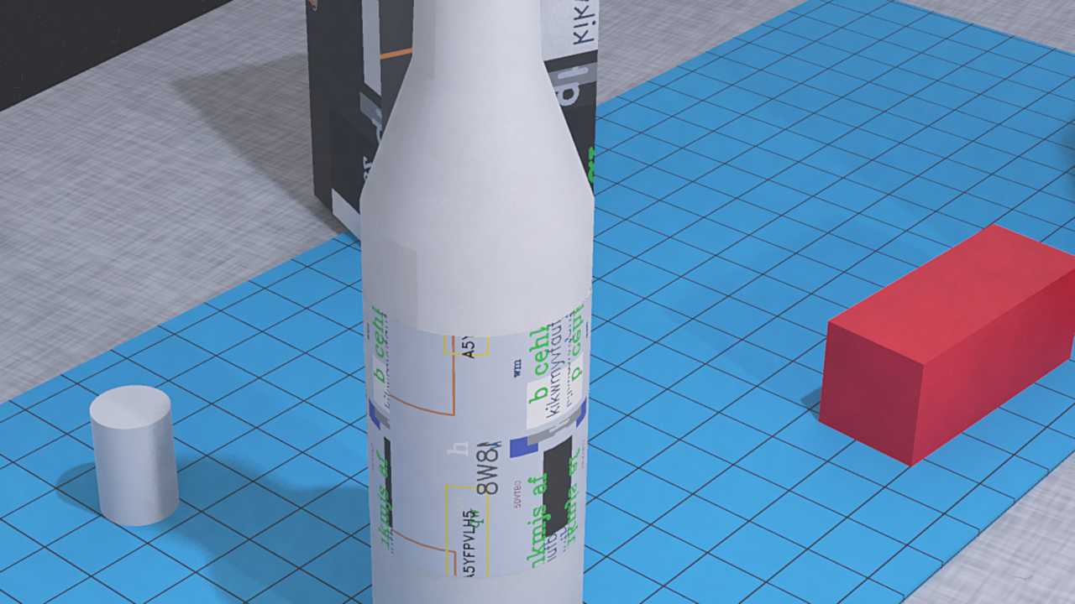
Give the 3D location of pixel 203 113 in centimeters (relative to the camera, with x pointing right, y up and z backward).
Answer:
(-14.3, 8.1, -91.7)

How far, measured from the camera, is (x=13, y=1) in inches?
44.18

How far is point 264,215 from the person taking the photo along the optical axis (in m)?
0.84

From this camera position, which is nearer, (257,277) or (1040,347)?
(1040,347)

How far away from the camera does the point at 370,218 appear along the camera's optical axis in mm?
535

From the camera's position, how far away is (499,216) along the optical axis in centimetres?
52.0

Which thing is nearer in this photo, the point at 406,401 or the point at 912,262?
the point at 406,401

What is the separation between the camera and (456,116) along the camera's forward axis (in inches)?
20.29

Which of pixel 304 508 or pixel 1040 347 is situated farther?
pixel 1040 347

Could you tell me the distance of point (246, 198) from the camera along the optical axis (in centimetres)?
84.9

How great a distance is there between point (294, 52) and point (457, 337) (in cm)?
46.7

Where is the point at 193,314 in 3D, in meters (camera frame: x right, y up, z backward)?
(-0.123, -0.004, -0.766)

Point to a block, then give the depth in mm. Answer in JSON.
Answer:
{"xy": [948, 343], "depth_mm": 680}

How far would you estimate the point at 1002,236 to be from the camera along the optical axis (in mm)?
742

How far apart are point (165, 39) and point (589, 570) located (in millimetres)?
441

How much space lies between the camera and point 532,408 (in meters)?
0.55

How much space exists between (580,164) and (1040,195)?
36.6cm

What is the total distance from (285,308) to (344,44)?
0.10m
